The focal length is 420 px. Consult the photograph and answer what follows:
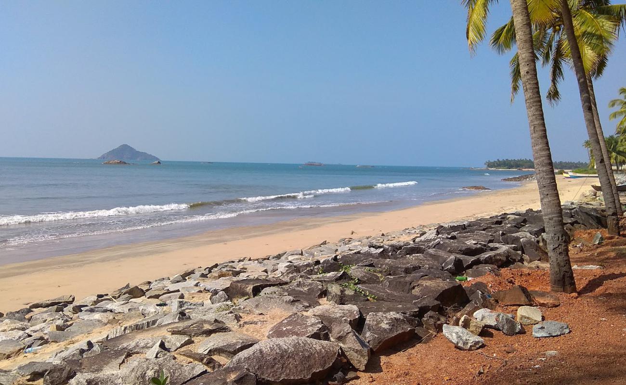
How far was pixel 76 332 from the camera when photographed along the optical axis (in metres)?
5.16

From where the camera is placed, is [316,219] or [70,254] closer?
[70,254]

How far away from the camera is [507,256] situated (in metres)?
7.25

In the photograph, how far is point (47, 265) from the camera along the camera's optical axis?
34.1ft

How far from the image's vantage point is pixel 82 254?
38.4 ft

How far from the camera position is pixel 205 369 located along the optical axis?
10.9 feet

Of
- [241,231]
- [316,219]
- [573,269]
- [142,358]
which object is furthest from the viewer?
[316,219]

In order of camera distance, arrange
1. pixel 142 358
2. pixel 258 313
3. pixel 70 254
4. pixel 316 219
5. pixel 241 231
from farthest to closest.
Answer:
1. pixel 316 219
2. pixel 241 231
3. pixel 70 254
4. pixel 258 313
5. pixel 142 358

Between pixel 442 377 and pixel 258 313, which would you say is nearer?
pixel 442 377

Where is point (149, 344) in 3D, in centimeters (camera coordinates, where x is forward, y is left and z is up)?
(377, 147, -137)

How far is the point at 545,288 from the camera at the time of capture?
582cm

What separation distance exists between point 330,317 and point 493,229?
7.67m

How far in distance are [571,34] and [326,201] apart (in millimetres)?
21190

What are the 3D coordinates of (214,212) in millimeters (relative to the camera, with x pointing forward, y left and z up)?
(22359, 5285, -1093)

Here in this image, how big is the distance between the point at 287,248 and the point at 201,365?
930 centimetres

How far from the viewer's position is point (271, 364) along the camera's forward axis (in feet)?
10.8

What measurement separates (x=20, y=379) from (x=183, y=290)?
3668mm

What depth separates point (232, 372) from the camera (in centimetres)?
320

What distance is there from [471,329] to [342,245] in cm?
731

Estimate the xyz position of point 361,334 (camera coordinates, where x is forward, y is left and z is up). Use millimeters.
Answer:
(4051, -473, -1372)

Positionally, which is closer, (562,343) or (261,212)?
(562,343)

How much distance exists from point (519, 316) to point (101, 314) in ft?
17.7

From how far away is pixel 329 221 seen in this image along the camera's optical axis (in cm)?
1883
